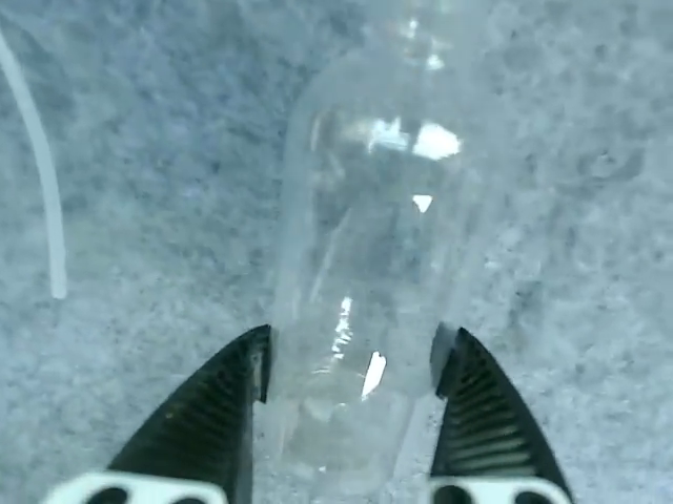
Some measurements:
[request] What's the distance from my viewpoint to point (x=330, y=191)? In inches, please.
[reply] 4.6
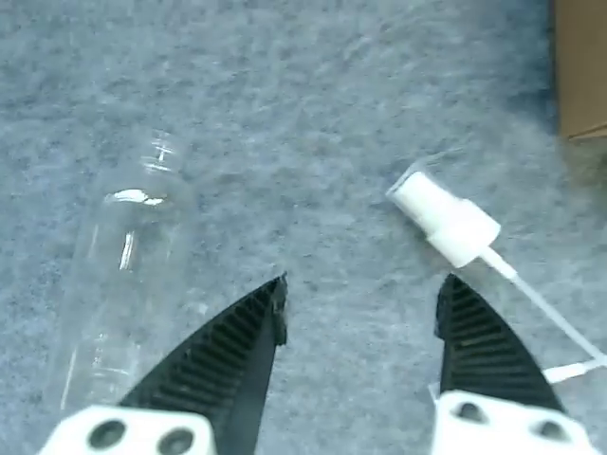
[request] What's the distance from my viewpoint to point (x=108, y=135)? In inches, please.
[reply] 7.3
